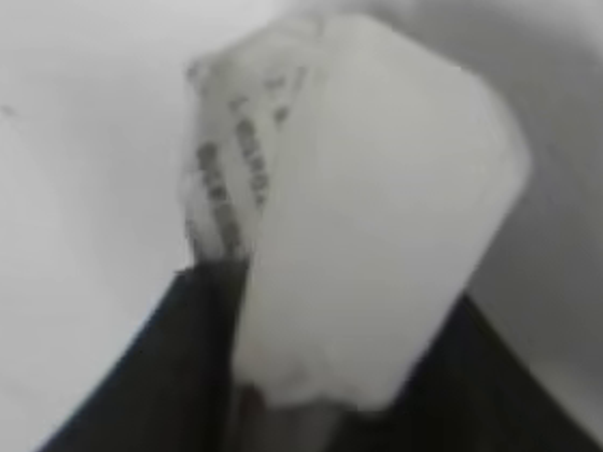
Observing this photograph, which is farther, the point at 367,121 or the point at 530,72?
the point at 530,72

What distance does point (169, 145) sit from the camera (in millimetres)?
129

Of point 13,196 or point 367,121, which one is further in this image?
point 13,196

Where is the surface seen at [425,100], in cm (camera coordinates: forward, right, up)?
(8.8, 1.0, 1.1)

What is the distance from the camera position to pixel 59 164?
0.133m

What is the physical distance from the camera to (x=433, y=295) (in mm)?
95

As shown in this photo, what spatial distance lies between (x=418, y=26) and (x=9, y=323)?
0.224ft

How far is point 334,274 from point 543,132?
1.44 inches

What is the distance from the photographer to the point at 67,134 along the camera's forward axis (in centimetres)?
13.2

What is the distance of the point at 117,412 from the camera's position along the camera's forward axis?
9.0cm

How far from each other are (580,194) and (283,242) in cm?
4.2

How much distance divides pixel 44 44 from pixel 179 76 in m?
0.017

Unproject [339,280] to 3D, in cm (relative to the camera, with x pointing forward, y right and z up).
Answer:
(9.5, 0.3, -0.5)

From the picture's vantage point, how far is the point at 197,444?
9.3 cm

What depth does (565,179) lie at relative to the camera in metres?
0.119

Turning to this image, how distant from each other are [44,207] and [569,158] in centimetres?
6.6

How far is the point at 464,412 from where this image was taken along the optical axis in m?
0.088

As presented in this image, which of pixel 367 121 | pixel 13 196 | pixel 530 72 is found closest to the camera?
pixel 367 121

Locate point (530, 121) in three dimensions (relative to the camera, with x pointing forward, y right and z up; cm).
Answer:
(11.8, 2.6, 1.2)

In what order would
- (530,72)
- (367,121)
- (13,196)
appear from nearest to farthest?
1. (367,121)
2. (530,72)
3. (13,196)

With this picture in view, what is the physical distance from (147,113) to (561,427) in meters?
0.065

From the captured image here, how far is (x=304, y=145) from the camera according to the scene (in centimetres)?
9.1
